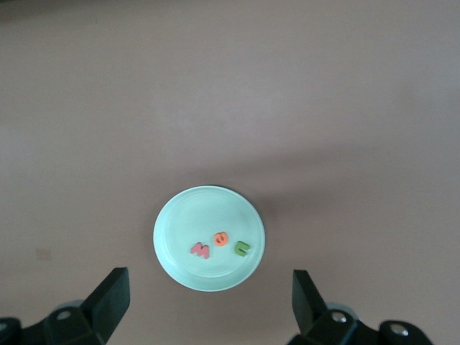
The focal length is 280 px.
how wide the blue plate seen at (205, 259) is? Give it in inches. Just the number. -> 7.8
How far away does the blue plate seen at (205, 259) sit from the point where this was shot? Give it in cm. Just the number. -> 51.8
